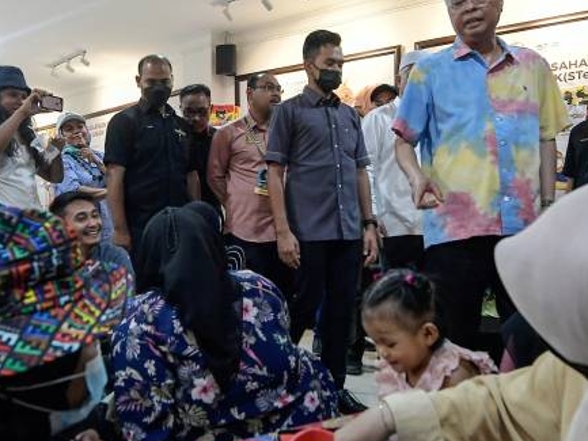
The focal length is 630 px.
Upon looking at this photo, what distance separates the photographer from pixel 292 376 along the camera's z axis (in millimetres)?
1811

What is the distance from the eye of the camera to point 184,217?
1829mm

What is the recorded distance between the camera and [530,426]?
100cm

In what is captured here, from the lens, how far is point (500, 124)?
2.07 m

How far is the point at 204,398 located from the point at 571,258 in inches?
48.1

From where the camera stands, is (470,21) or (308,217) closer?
(470,21)

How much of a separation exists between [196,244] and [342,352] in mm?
1267

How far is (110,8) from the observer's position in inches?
248

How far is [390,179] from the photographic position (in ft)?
12.3

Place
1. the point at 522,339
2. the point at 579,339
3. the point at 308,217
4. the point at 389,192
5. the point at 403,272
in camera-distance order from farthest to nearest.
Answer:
1. the point at 389,192
2. the point at 308,217
3. the point at 403,272
4. the point at 522,339
5. the point at 579,339

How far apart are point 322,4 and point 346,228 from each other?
3958 millimetres

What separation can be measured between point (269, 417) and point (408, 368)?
0.42 metres

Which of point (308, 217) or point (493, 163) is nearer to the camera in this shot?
point (493, 163)

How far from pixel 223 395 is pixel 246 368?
96 millimetres

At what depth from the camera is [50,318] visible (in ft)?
2.63

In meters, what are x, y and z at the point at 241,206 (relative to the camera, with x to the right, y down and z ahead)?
(-0.29, -0.07, 3.30)

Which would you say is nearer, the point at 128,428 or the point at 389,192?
the point at 128,428

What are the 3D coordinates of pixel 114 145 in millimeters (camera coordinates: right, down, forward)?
(-890, -369, 3060)

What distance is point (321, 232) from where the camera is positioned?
110 inches

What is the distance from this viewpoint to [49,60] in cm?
835

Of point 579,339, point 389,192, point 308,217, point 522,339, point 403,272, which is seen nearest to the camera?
point 579,339

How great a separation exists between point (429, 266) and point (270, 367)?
0.66m

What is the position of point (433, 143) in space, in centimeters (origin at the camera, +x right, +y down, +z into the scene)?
(47, -26, 216)
